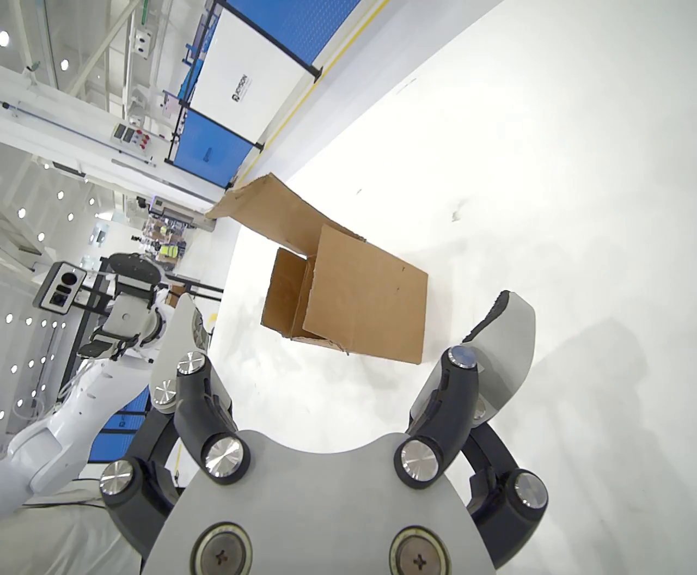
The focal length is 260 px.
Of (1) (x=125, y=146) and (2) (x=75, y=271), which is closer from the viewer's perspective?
(2) (x=75, y=271)

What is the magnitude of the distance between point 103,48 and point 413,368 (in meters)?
5.528

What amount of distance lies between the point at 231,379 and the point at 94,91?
5.689 m

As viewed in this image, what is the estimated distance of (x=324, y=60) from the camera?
2.481 m

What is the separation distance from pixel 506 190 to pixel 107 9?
5519 millimetres

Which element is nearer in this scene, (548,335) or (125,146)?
(548,335)

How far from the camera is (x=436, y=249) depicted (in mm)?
232

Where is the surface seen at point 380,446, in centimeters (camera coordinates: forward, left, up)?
(6.1, -1.2, -3.9)

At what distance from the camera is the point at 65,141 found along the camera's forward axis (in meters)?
3.061

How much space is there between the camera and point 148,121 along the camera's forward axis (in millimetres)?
4016

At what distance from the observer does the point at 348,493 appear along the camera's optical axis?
2.11 inches

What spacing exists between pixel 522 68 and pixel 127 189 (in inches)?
198.12

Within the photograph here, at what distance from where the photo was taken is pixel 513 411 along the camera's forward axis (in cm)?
15.4

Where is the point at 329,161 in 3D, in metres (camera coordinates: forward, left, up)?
(0.458, 0.000, 0.208)

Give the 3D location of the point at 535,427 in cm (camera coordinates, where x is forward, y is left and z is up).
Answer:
(14.3, -12.0, -8.4)

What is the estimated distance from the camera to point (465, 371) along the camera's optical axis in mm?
72

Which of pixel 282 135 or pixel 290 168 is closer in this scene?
pixel 290 168

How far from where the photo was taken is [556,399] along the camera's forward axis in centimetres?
13.8

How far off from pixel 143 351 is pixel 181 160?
4.152 metres

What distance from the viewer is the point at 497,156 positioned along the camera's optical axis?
8.06 inches

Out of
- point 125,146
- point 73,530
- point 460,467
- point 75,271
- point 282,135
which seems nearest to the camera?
point 460,467

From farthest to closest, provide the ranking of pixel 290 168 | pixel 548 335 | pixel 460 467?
pixel 290 168, pixel 460 467, pixel 548 335

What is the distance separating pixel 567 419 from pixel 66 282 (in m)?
0.514
